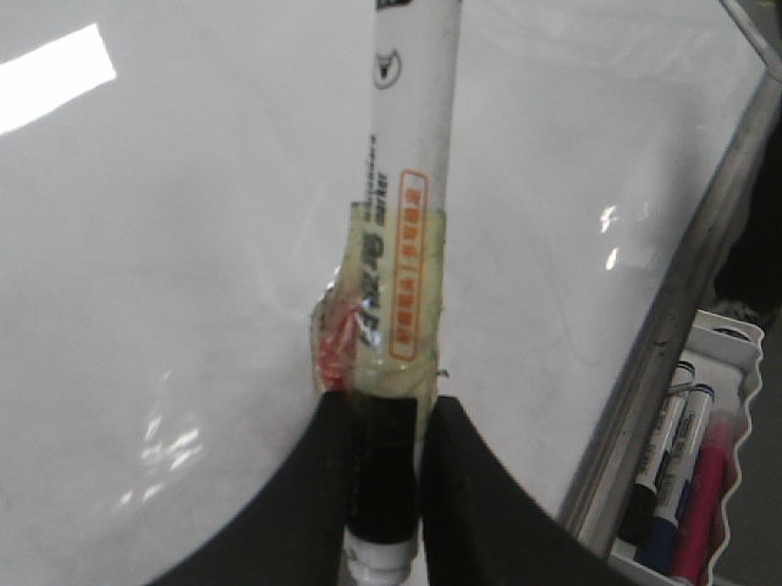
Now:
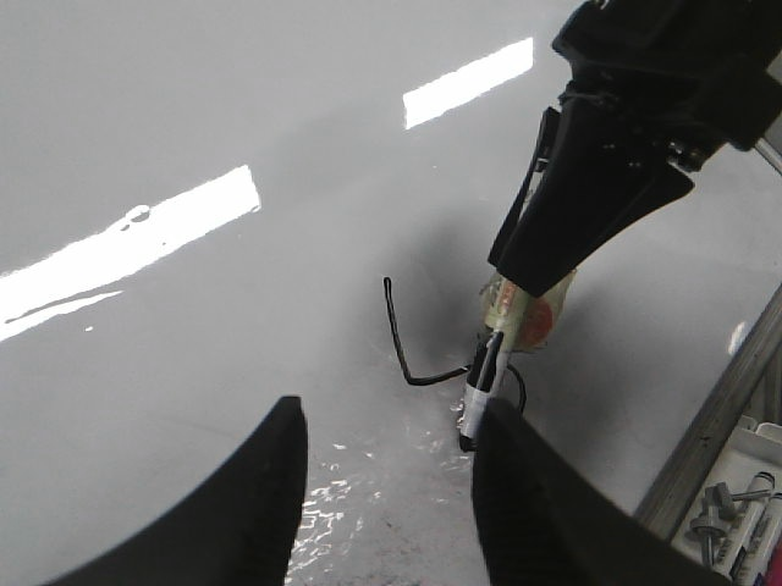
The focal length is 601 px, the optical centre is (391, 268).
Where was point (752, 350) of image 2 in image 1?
[704, 225]
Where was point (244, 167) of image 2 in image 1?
out of view
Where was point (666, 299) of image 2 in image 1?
[607, 160]
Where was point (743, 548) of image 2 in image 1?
[666, 452]
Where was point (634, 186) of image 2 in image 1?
moved
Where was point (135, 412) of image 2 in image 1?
out of view
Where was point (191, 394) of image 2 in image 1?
out of view
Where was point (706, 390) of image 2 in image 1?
[657, 278]
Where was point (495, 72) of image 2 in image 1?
out of view
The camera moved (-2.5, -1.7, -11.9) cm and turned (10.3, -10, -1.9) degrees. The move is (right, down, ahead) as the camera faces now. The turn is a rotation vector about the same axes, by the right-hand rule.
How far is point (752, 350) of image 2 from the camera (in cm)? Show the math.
Same point in image 1: (704, 225)
Lens distortion: small
Corrected for the turn = (704, 225) rotated by (-10.3, 10, 1.9) degrees = (854, 349)
Disparity in x = 854 - 752 = 102 px
Pixels from centre = 854 - 391 = 463 px
Depth = (focal length × move right - pixels from centre × move ahead) / disparity = (601 × (-2.5) - 463 × (-11.9)) / 102 = (-1502.5 - (-5509.7)) / 102 = 4007.2 / 102 = 39.3 cm
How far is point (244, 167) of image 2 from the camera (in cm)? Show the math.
Same point in image 1: out of view, so can't triangulate
Estimated depth ≈ 29.8 cm
